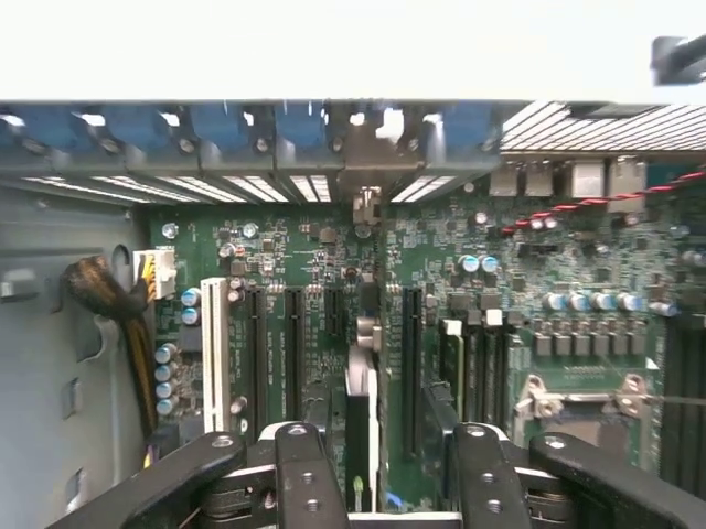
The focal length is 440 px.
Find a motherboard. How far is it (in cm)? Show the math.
Position in the image: (511, 311)
Edge pixels: (156, 372), (664, 322)
Apparent size = sqrt((664 - 156)**2 + (372 - 322)**2) = 510 px
Physical size ~ 27.3 cm
Distance from the camera = focal length * physical size / apparent size = 440 * 27.3 / 510 = 23.6 cm
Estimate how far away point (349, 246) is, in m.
0.229
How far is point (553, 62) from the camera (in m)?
0.077
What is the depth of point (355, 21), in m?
0.076
